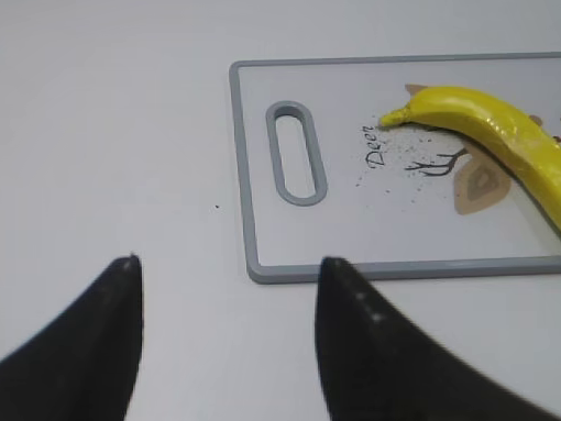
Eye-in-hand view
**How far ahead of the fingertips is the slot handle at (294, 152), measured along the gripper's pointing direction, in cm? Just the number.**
31.9

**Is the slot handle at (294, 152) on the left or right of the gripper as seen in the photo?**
right

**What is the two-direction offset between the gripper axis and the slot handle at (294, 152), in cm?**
5.8 right, 8.2 down

